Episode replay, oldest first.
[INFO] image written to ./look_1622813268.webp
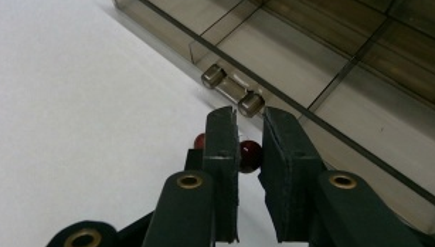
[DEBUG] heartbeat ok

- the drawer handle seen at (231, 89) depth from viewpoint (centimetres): 15.6
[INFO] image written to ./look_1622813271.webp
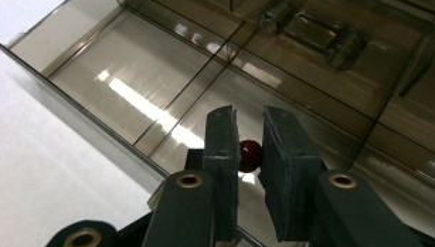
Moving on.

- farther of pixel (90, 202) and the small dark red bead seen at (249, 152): pixel (90, 202)
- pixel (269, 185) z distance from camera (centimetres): 8.5
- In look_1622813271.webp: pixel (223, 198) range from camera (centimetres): 7.4
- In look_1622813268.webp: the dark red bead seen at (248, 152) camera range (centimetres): 9.1
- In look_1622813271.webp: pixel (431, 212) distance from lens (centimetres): 12.2
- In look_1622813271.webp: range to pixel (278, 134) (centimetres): 8.1
